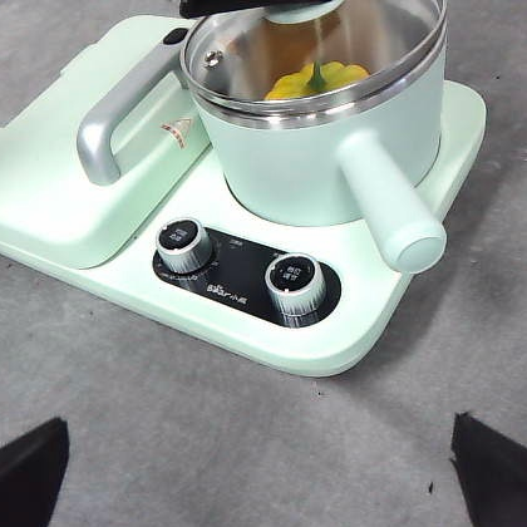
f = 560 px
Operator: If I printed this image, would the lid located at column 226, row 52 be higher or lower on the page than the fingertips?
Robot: higher
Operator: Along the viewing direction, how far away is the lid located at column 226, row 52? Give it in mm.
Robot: 372 mm
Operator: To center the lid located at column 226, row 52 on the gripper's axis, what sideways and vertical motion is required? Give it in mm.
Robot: left 22 mm, up 89 mm
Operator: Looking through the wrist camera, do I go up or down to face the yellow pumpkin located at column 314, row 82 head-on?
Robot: up
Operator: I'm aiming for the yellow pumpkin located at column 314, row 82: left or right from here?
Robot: right
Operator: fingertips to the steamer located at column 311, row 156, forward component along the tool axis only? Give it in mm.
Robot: 223 mm
